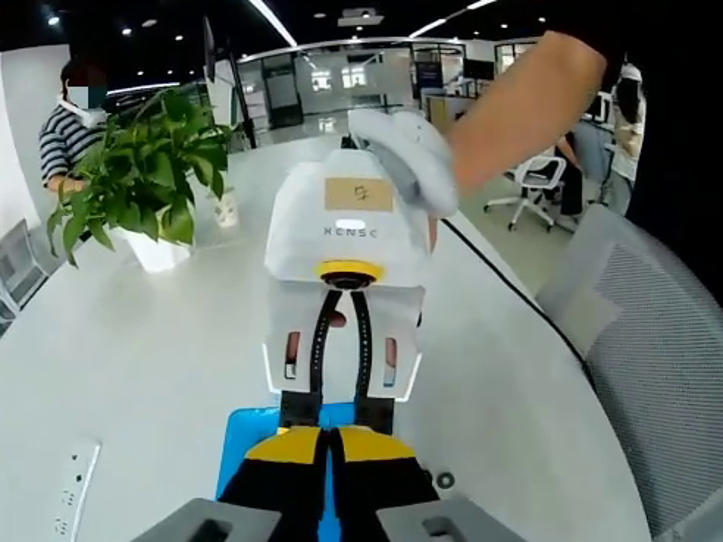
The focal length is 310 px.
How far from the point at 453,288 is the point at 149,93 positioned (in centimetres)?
595.7

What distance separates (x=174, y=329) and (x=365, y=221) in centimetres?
40.8

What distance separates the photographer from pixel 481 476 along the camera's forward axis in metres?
0.210

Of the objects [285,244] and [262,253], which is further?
[262,253]

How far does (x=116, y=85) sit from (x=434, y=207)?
595.3 centimetres

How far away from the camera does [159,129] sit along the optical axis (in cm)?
43.3

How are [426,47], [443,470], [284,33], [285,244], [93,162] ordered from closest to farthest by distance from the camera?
[285,244], [443,470], [93,162], [284,33], [426,47]

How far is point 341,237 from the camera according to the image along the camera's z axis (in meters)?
0.108

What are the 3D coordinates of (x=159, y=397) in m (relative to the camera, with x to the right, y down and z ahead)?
(-0.239, 0.151, 0.291)

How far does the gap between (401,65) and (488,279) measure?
6105 millimetres

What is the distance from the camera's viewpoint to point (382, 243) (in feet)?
0.360

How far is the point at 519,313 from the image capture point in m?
0.370

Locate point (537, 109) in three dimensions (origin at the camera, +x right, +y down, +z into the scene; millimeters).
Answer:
(145, -131, 197)

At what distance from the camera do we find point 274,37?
14.090ft

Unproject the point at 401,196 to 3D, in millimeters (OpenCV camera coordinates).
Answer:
(16, -29, 120)

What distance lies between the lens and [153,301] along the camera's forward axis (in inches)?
17.83

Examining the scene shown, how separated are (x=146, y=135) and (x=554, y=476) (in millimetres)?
728

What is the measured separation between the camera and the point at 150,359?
342 millimetres

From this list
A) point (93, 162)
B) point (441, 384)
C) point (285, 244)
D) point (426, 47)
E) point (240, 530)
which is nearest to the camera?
point (240, 530)

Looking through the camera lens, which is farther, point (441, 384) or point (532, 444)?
point (441, 384)

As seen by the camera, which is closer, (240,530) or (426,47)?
(240,530)

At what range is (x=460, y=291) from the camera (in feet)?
1.370

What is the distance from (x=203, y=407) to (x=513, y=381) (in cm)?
33.8
